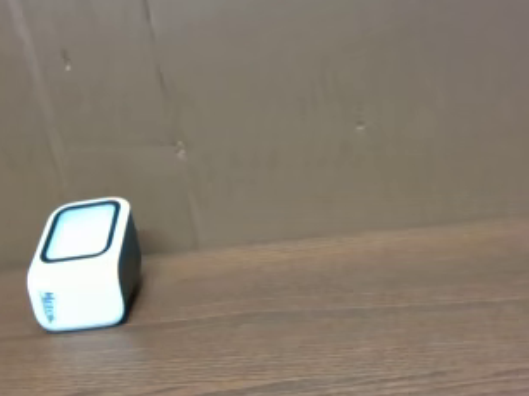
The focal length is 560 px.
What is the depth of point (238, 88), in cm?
58.2
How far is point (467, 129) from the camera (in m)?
0.565
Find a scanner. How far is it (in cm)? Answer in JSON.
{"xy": [85, 267], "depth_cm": 51.7}
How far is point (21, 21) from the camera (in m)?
0.583
